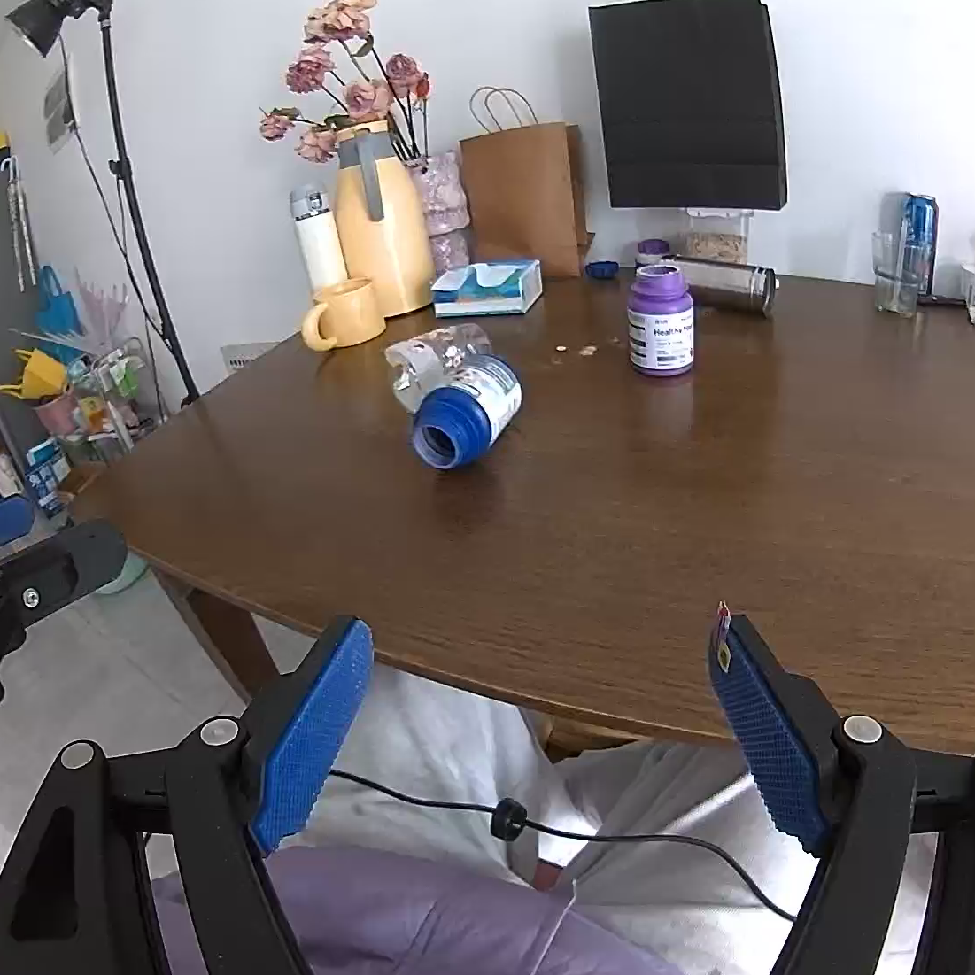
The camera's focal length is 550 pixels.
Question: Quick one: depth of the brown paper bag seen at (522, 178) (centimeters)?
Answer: ~85.7 cm

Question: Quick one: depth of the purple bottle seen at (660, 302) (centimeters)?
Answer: ~49.8 cm

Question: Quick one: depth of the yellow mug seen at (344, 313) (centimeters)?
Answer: ~71.3 cm

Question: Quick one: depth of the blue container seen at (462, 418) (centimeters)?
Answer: ~41.7 cm

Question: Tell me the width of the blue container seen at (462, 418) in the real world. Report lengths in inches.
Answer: ~2.4 in

